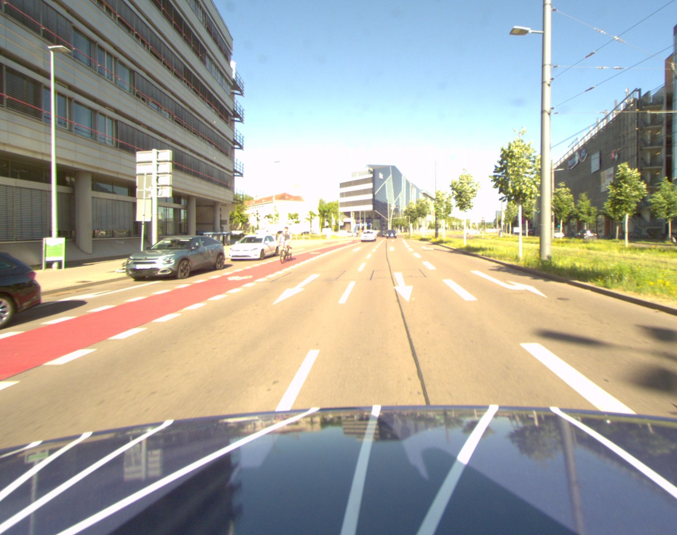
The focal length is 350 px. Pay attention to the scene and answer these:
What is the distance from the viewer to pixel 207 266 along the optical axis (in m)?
14.4

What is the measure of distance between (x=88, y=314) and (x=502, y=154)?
1577 centimetres

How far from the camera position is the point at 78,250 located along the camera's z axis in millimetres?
17725

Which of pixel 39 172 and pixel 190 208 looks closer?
pixel 39 172

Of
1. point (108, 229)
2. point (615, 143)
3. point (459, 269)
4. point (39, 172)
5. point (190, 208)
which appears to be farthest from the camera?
point (615, 143)

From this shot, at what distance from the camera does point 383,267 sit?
50.5ft

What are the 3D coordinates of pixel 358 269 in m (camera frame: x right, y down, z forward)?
(0.99, 0.03, 14.98)

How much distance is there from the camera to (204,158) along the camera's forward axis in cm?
3021

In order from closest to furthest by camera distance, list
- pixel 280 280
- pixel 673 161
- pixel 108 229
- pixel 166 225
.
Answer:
pixel 280 280 → pixel 108 229 → pixel 166 225 → pixel 673 161

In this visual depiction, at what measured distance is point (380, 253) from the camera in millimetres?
23687

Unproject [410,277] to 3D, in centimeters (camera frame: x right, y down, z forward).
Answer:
(259, 31, 1194)

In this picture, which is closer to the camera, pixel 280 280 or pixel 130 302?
pixel 130 302

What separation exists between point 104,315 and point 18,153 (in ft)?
32.4

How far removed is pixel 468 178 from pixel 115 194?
2352 centimetres

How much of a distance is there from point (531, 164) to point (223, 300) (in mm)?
13752

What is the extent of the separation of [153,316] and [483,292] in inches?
301

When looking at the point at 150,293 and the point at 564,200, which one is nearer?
the point at 150,293

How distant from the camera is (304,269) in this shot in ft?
50.8

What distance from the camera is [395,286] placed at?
405 inches

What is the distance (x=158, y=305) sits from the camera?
9.19 meters

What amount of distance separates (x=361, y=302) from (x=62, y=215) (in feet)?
52.9

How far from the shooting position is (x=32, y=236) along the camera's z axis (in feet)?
52.0

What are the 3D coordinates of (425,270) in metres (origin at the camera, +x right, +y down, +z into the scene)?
(3.51, 0.12, 13.38)
